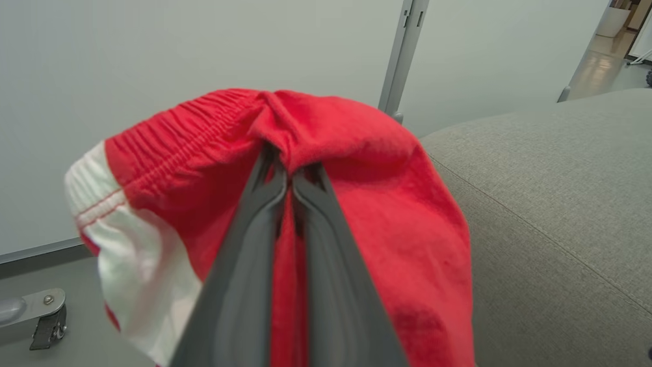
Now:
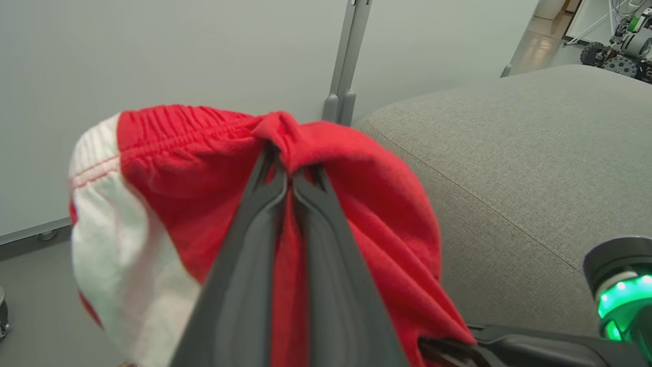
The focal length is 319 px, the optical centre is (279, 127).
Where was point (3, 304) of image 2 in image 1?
[63, 306]
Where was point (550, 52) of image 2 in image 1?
[610, 72]
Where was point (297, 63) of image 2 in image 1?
[345, 84]
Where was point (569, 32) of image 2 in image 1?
[632, 51]
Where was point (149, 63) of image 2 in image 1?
[206, 84]
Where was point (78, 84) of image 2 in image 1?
[142, 103]
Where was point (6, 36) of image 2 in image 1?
[84, 59]
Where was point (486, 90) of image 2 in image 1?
[548, 116]
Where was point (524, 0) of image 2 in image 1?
[586, 19]
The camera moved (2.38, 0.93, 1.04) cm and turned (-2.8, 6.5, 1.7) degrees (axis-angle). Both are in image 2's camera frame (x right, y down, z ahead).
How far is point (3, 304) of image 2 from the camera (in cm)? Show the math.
In image 1: (63, 306)
Lens distortion: too large to triangulate
Estimated depth ≈ 46.1 cm
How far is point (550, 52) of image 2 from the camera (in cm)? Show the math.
In image 1: (610, 72)
Lens distortion: too large to triangulate
Estimated depth ≈ 284.7 cm
